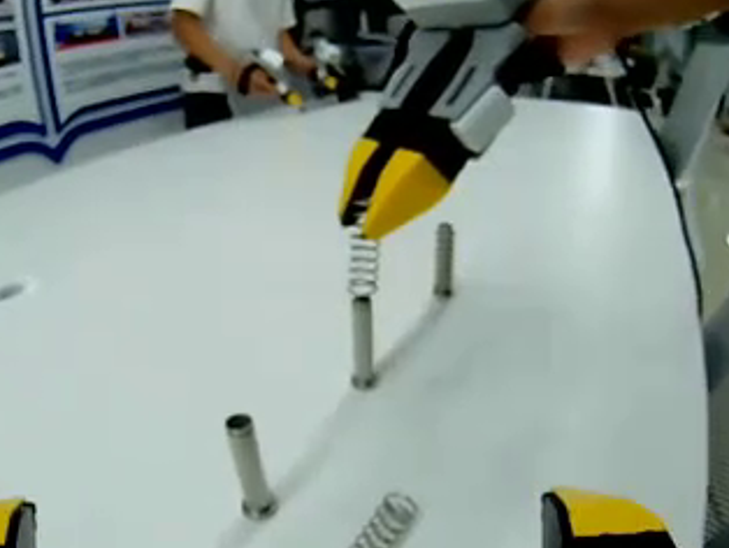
What's the depth to the spot at (x=224, y=170)? Answer in cm. Answer: 79.9
Depth to the spot at (x=507, y=316), please. Answer in cm. Answer: 35.7
the camera and the spot at (x=96, y=117) more than 100cm apart? Yes or no? Answer: Yes.
Report the depth value at the spot at (x=156, y=3). Answer in cm. Answer: 217.6
How much farther than the spot at (x=103, y=505) is the spot at (x=68, y=152) from the camera? Answer in cm. Answer: 178.2
Distance of the spot at (x=233, y=168) from the lens? Answer in cm. Answer: 80.6
Tell me how far it is between the spot at (x=68, y=152) and the spot at (x=224, y=170). Answer in cm. Answer: 170.6
